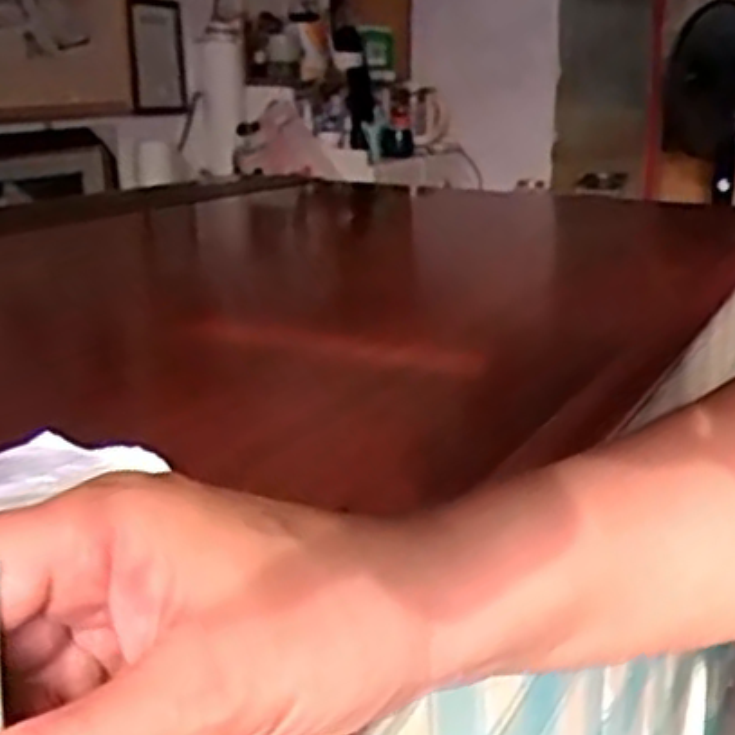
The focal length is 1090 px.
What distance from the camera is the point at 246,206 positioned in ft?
9.544

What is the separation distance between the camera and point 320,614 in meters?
0.238

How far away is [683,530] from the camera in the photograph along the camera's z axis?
11.12 inches

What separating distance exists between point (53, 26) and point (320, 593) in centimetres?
274.7

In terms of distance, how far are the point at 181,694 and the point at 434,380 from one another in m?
0.682

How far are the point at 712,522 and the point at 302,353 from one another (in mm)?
709

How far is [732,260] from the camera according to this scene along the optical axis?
124.9 centimetres

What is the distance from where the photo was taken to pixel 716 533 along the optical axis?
286 mm

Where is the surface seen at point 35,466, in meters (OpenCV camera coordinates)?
(-0.203, 0.063, 0.703)

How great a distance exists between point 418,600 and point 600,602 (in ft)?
0.175

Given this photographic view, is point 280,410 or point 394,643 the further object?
point 280,410

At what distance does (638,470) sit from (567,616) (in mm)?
46

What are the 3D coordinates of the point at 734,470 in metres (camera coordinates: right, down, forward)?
(0.102, 0.029, 0.291)

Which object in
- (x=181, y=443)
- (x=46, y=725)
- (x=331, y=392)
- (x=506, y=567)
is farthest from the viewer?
(x=331, y=392)

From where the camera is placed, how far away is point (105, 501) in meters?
0.246

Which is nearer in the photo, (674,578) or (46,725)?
(46,725)

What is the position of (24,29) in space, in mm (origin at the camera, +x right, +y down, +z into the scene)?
(-777, -772, 2682)

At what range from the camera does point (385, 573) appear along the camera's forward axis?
9.72 inches

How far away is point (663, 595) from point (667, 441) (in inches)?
1.71

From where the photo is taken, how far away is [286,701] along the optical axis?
0.232 metres

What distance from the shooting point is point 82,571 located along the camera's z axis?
0.781 ft

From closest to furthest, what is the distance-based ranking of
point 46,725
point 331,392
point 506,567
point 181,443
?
point 46,725, point 506,567, point 181,443, point 331,392

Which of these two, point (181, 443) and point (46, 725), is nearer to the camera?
point (46, 725)
